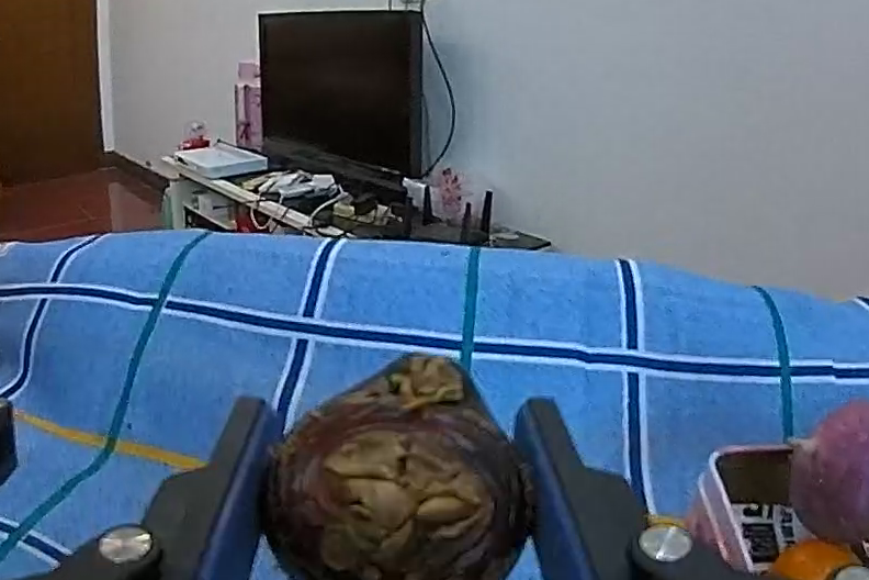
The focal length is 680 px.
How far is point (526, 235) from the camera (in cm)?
166.4
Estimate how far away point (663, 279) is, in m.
0.318
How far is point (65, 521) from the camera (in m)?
0.226
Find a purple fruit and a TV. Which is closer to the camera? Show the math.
Purple fruit: pixel (858, 473), depth ≈ 16.1 cm
TV: pixel (340, 71), depth ≈ 191.7 cm
Comparison: 16.1 < 191.7
Closer: purple fruit
